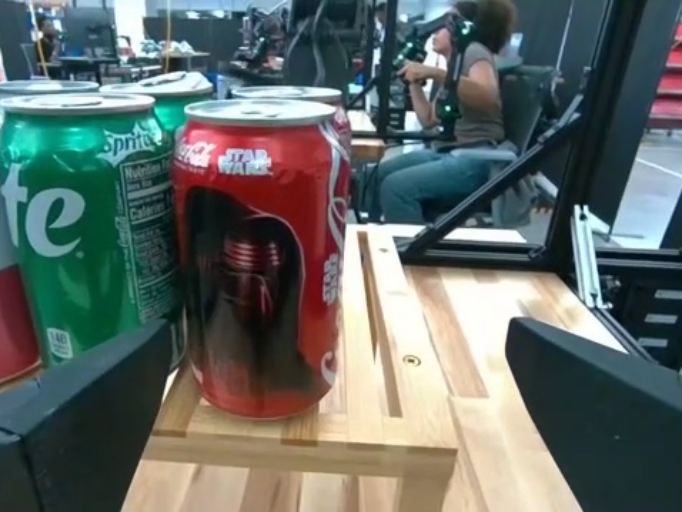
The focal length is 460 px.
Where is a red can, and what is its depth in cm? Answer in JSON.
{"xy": [261, 163], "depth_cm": 14.2}
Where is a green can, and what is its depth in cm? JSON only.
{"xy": [84, 143], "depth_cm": 15.3}
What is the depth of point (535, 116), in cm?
185.9
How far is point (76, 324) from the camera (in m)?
0.18
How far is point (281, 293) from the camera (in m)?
0.16
